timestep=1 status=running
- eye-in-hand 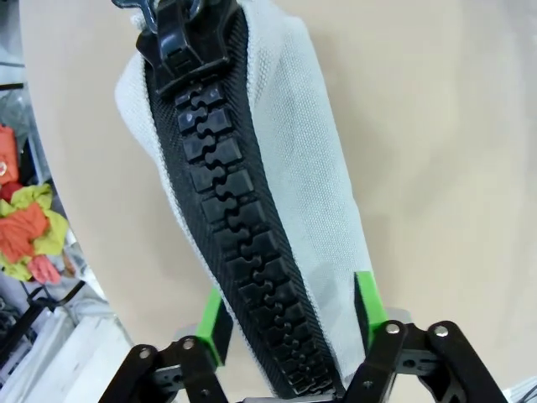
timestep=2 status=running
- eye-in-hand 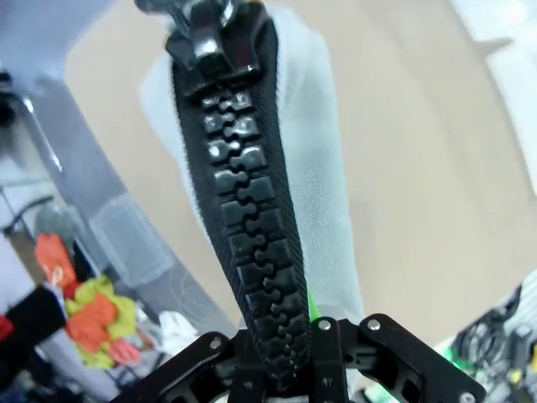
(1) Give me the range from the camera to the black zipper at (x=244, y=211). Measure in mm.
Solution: 73
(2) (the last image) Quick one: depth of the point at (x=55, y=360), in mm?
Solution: 1661
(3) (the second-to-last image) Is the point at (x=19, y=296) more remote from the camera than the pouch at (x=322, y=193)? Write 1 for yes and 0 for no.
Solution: 1
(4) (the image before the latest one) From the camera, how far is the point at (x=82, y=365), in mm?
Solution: 1067
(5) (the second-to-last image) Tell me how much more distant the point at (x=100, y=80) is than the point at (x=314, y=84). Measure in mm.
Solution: 33
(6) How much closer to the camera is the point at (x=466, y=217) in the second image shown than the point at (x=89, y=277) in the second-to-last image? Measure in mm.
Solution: 917
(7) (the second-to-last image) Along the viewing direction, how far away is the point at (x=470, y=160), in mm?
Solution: 159
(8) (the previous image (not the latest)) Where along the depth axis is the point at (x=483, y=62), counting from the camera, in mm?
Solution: 136
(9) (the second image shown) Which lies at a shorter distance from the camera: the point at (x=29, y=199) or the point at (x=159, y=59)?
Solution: point at (x=159, y=59)
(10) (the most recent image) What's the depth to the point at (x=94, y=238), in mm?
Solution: 1330
